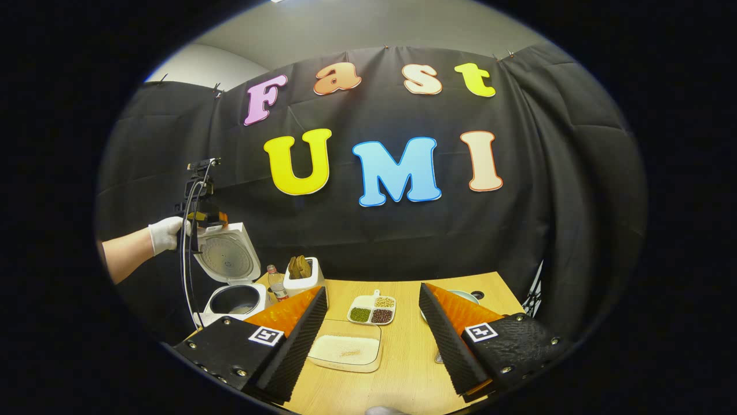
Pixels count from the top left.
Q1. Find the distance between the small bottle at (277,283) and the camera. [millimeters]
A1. 512 millimeters

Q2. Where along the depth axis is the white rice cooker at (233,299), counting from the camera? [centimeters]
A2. 43.1 centimeters

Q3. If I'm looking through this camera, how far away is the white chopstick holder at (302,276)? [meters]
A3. 0.542 meters

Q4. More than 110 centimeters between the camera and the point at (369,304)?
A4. Nope

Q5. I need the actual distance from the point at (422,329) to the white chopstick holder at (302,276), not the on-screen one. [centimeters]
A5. 42.5 centimeters

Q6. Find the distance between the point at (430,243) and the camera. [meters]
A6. 0.752 meters

